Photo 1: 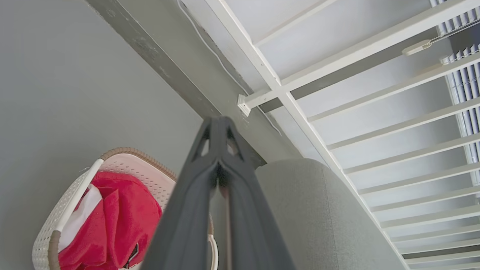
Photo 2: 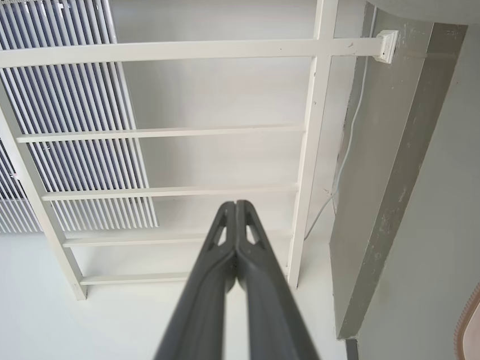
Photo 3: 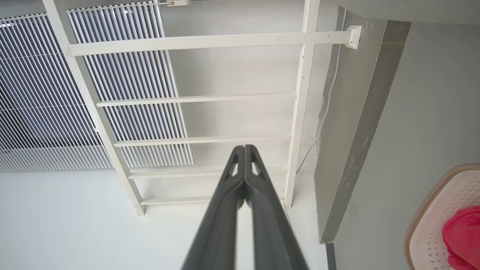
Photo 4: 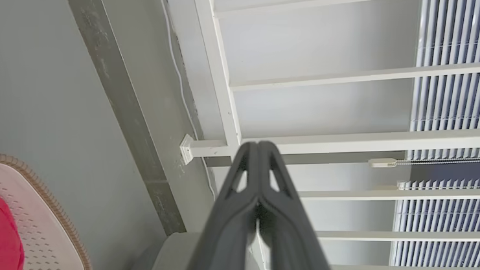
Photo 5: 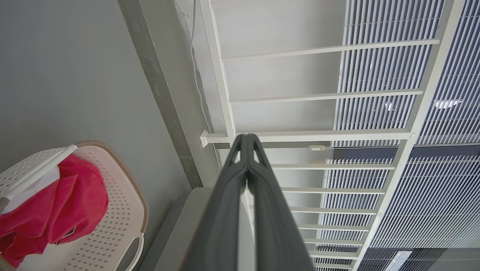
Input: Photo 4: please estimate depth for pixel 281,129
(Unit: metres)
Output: 1.172 m
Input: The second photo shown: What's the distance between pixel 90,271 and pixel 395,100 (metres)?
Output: 1.215 m
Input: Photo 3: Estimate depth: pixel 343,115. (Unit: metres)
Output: 0.769 m
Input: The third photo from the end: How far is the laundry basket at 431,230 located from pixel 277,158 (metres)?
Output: 0.798 m
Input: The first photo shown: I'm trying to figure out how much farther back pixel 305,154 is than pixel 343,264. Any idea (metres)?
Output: 0.894 m
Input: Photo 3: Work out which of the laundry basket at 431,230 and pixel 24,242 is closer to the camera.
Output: The laundry basket at 431,230
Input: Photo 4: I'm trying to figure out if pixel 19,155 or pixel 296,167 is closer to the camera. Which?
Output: Pixel 19,155
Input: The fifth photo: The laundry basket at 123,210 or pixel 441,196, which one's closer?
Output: The laundry basket at 123,210
